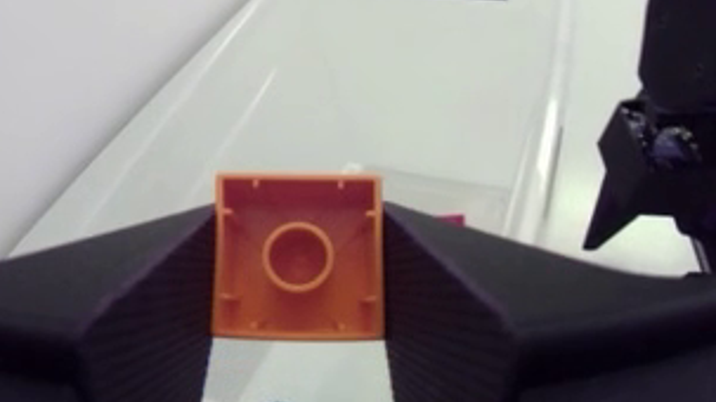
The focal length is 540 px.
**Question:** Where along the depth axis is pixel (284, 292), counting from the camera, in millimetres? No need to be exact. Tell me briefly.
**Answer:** Estimated at 95mm.

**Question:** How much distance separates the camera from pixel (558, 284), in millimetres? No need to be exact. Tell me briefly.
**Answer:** Close to 56mm.

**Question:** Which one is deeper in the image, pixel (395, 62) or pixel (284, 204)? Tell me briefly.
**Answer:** Pixel (395, 62).

